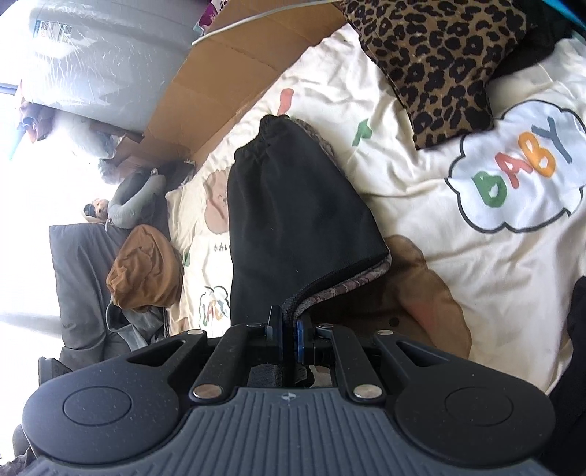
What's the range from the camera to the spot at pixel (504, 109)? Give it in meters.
0.179 meters
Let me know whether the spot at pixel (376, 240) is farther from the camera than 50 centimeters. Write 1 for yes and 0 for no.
0
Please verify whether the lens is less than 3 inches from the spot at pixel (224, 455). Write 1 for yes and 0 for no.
1
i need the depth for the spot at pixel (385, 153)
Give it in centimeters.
29.0 centimeters
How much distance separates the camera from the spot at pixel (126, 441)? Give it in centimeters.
3.6 centimeters
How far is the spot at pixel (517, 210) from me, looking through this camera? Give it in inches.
6.8 inches
